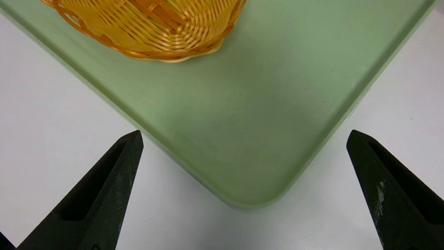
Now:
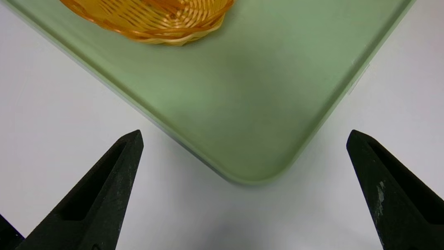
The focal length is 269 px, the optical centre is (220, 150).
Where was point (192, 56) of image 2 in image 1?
[191, 73]
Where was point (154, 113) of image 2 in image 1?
[151, 129]
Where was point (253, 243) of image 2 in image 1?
out of view
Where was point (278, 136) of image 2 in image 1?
[275, 159]
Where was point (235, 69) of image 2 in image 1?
[235, 88]
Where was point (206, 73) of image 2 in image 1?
[205, 90]
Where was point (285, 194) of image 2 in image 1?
[281, 218]
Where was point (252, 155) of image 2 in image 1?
[249, 176]
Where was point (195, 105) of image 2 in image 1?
[193, 123]
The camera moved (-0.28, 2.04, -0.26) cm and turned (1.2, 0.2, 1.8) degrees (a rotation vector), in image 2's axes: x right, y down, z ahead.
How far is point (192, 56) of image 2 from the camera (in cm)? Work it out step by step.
Same point in image 1: (191, 73)
Lens distortion: small
Without the rotation = (191, 73) rotated by (-1.2, -0.2, -1.8) degrees = (188, 80)
Disparity in y = 80 - 56 = 24 px
Pixels from centre = 80 - 150 = -70 px
Depth = (focal length × move down - pixels from centre × move ahead) / disparity = (269 × 2.04 - (-70) × (-0.26)) / 24 = (548.76 - 18.2) / 24 = 530.56 / 24 = 22.1 cm
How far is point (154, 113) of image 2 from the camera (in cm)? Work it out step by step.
Same point in image 1: (151, 129)
Lens distortion: small
Without the rotation = (151, 129) rotated by (-1.2, -0.2, -1.8) degrees = (150, 137)
Disparity in y = 137 - 113 = 24 px
Pixels from centre = 137 - 150 = -13 px
Depth = (focal length × move down - pixels from centre × move ahead) / disparity = (269 × 2.04 - (-13) × (-0.26)) / 24 = (548.76 - 3.38) / 24 = 545.38 / 24 = 22.7 cm
